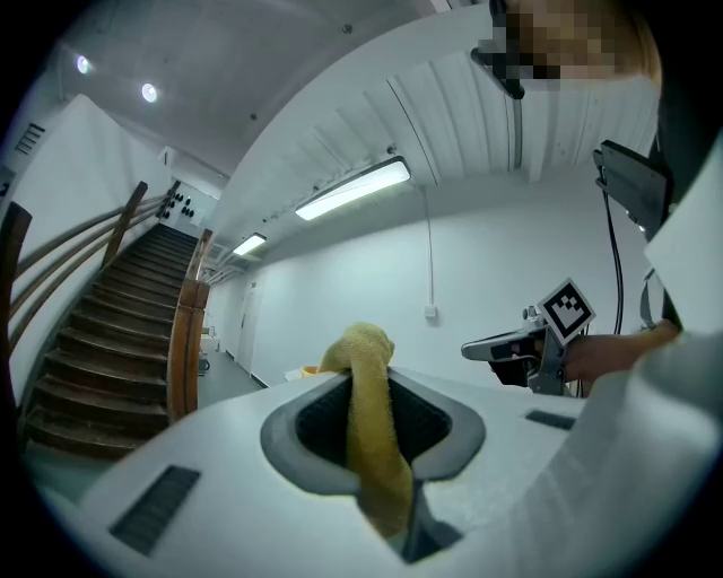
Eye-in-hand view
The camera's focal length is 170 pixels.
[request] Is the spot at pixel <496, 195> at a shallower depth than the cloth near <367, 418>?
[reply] no
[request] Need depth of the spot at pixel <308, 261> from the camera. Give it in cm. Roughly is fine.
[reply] 233
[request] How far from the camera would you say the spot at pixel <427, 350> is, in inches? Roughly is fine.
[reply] 47
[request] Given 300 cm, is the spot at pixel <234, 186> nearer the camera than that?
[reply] yes
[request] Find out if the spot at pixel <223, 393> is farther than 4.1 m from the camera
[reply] no
